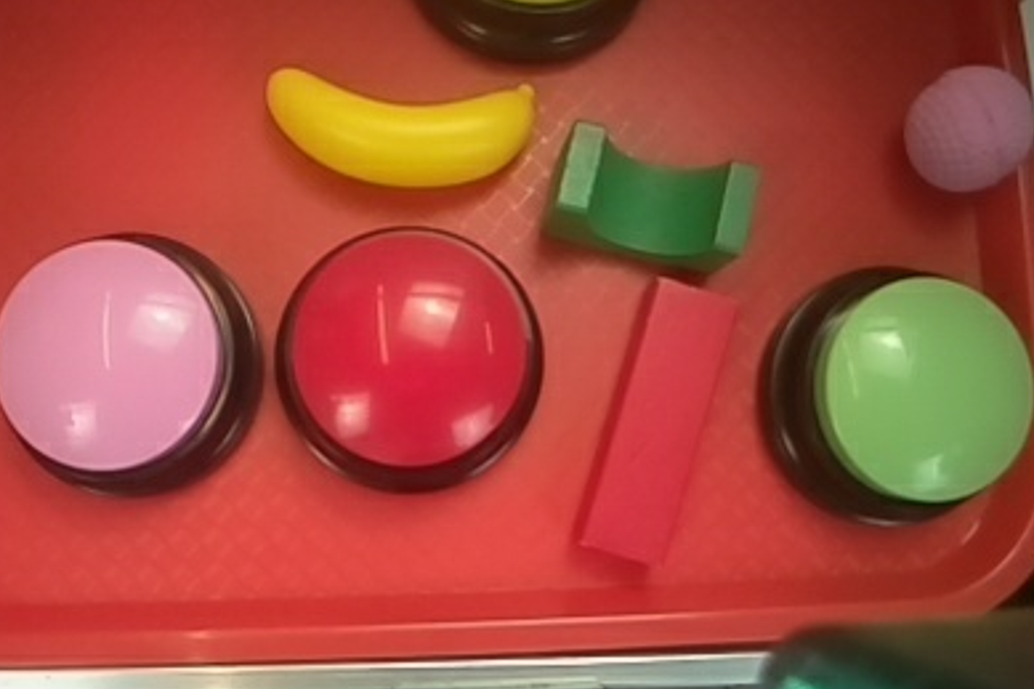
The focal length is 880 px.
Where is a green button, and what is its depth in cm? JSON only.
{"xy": [926, 392], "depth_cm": 26.9}
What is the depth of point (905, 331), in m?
0.27
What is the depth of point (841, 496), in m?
0.28
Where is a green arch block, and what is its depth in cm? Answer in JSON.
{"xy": [655, 198], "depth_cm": 29.0}
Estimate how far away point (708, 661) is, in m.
0.30
